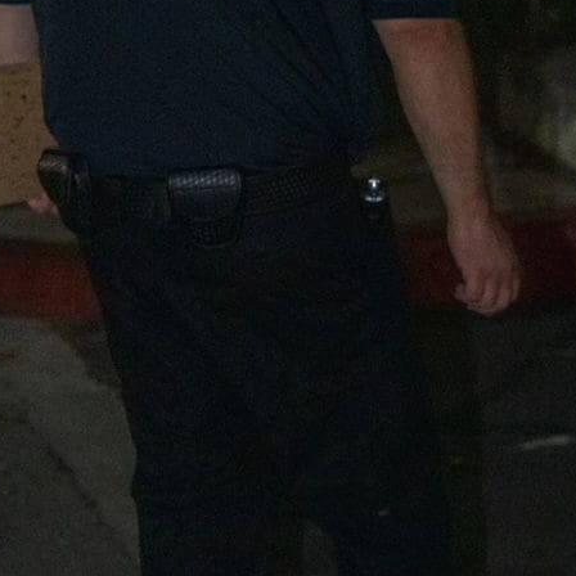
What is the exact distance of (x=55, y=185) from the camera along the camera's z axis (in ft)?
14.7

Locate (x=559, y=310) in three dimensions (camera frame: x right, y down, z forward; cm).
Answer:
(70, 6, 784)

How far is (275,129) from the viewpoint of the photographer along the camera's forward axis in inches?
170

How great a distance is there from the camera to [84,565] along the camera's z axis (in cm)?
598

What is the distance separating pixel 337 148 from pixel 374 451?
45cm

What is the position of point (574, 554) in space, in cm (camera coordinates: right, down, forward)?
(56, 52, 603)

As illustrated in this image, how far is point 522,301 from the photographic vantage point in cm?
783

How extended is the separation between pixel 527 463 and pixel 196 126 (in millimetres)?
2443

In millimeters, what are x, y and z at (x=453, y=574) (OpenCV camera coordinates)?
(250, 432, 4647)

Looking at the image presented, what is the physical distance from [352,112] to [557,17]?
16.6 ft

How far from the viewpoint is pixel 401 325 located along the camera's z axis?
4504 mm

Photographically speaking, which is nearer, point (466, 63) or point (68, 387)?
point (466, 63)

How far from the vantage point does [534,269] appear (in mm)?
7885

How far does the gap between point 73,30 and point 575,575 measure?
201 centimetres

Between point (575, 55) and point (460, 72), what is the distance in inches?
194

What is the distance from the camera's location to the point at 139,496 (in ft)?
15.0

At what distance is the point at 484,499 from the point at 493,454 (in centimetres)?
29

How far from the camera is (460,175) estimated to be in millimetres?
4298

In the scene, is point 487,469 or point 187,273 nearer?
point 187,273

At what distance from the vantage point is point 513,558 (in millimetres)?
6005

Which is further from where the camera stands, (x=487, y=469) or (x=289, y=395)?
(x=487, y=469)
